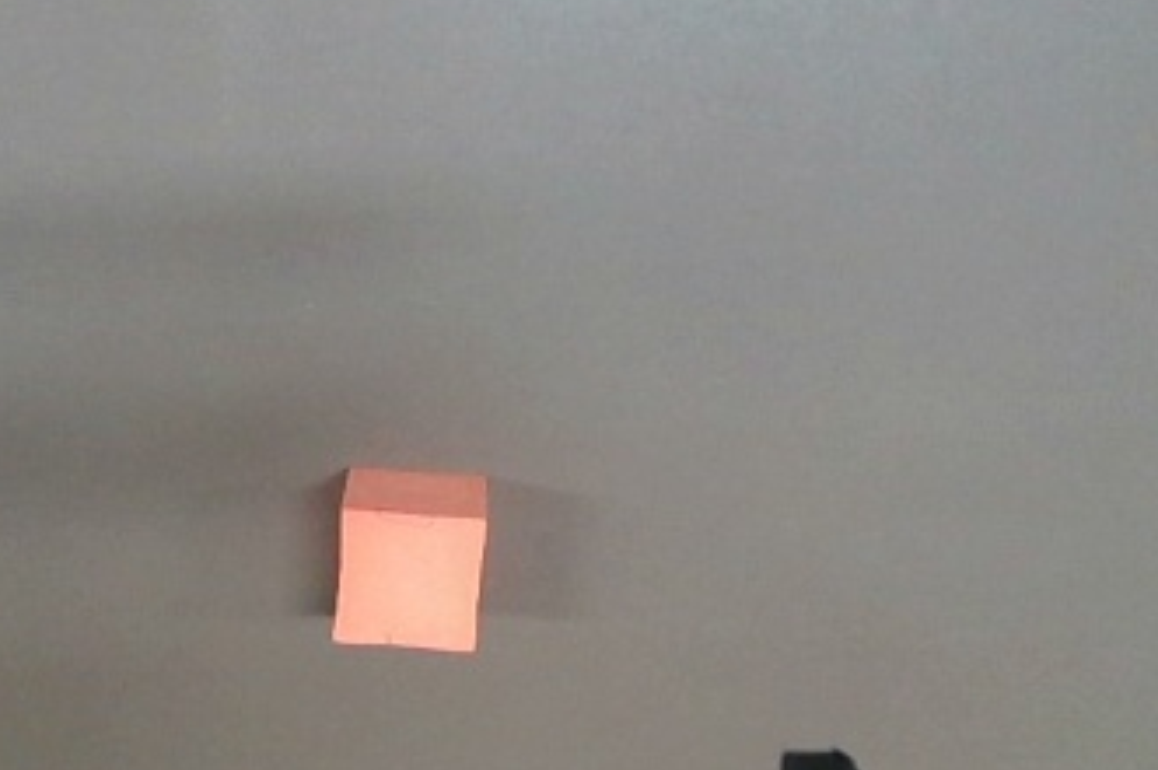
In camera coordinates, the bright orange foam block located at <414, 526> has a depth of 57.4 centimeters.
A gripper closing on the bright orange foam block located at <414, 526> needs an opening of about 6.0 centimeters.
